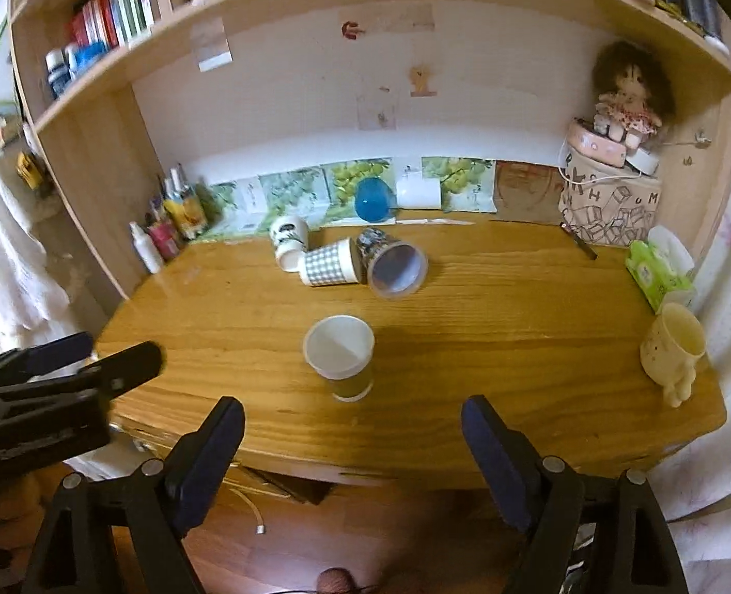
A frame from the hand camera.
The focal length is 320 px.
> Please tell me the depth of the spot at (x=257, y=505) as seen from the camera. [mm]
Approximately 891 millimetres
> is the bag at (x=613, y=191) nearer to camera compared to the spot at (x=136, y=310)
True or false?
True
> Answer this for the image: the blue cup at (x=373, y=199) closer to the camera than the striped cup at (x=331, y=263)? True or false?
False
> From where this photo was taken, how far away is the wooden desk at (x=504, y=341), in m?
Approximately 0.40 metres
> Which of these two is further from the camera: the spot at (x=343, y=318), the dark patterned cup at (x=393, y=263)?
The dark patterned cup at (x=393, y=263)
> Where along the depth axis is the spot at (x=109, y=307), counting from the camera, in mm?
Approximately 604 millimetres
